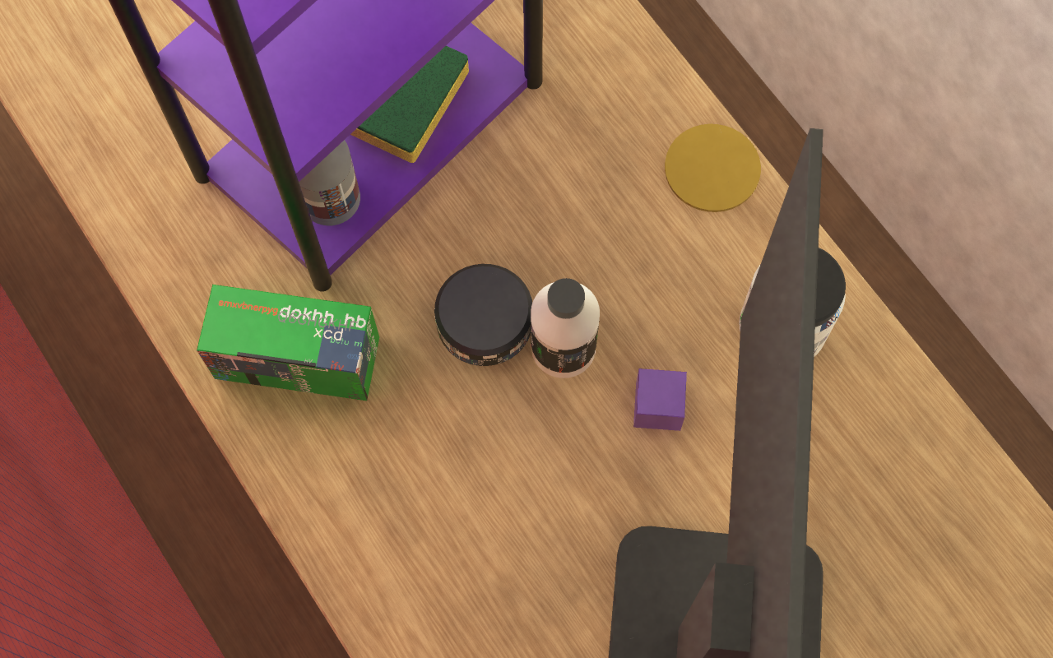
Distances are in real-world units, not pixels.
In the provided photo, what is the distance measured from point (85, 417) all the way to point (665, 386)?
0.966m

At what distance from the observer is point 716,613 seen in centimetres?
97.1

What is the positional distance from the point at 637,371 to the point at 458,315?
163 mm

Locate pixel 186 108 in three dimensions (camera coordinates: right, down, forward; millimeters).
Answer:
(-316, -204, 1412)

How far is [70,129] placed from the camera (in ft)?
4.612

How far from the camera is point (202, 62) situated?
1.194 m

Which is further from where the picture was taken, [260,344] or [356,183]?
[356,183]

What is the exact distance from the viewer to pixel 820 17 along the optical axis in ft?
6.132

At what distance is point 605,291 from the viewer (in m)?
1.348

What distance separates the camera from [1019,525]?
127.3 centimetres

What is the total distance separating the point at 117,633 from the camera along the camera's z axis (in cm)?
119.0

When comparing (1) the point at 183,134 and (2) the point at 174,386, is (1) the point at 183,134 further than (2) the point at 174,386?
No

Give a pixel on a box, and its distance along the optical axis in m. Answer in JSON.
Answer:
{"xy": [289, 342], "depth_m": 1.251}

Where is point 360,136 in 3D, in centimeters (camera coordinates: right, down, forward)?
(-15.0, -17.4, 137.5)

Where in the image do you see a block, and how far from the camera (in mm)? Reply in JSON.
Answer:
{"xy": [660, 399], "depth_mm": 1271}

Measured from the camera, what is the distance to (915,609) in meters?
1.250

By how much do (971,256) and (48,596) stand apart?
4.091 ft

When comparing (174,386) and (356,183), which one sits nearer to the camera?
(356,183)

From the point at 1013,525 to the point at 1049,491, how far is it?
0.689m
